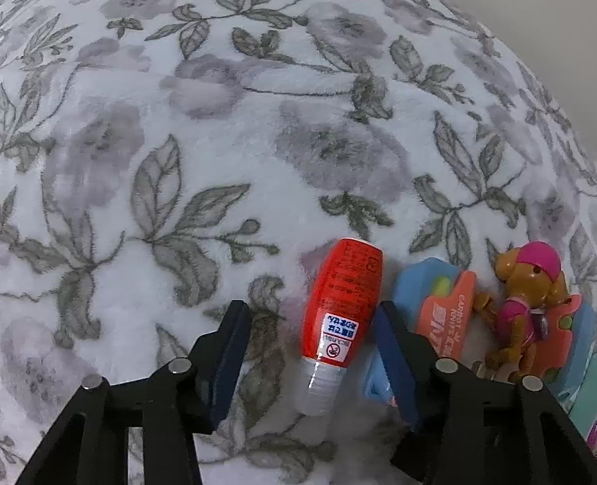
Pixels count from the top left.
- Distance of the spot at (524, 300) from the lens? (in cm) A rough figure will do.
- 13 centimetres
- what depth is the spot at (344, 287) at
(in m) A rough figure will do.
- 0.12 metres
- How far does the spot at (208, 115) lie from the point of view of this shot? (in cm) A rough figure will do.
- 14 centimetres
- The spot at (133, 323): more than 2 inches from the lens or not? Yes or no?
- yes
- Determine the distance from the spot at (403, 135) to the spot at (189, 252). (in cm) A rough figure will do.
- 13 centimetres
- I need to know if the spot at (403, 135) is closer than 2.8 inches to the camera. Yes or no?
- no
